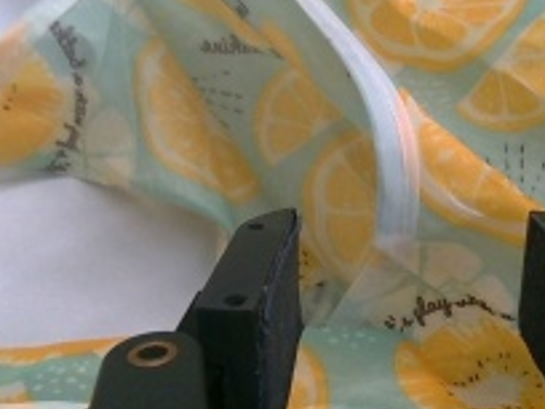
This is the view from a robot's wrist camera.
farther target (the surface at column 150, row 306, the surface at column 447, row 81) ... the surface at column 150, row 306
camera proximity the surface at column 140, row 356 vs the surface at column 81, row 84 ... the surface at column 140, row 356
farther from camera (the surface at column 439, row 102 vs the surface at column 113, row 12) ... the surface at column 113, row 12
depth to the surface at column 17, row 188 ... 186 millimeters
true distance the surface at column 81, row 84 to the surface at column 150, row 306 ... 65 millimeters
